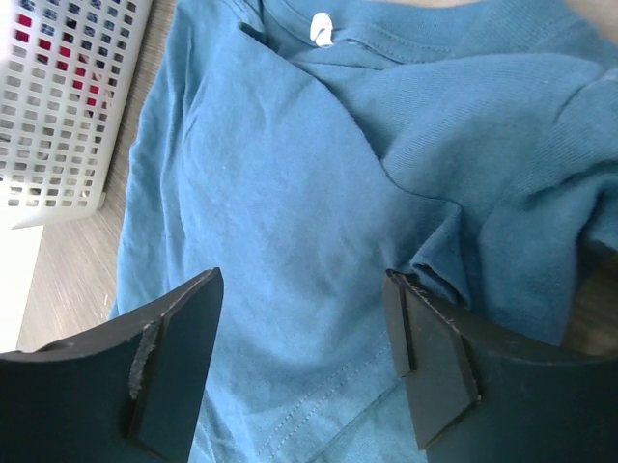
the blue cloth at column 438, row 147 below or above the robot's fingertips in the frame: above
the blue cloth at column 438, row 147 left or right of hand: right
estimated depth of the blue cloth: 12.8 cm
